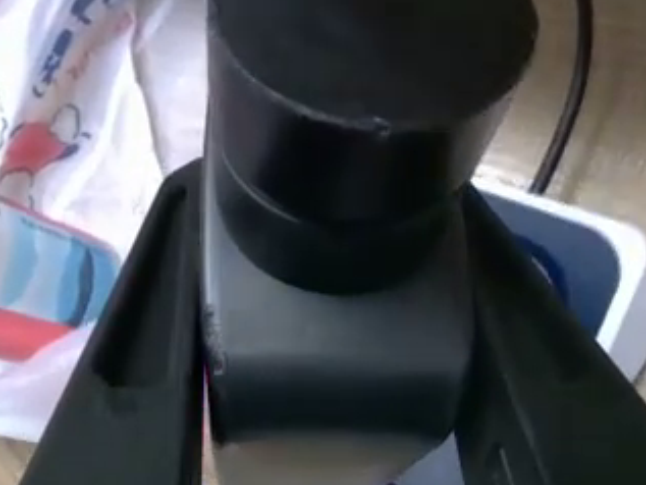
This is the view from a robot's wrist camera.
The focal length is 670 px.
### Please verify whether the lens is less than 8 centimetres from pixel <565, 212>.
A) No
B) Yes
A

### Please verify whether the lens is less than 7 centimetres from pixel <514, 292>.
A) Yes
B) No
B

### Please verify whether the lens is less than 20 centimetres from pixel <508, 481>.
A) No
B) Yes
B

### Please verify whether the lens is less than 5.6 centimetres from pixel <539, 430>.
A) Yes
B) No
B

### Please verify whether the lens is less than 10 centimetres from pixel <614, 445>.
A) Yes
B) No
A

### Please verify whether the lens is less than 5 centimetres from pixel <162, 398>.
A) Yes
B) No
B

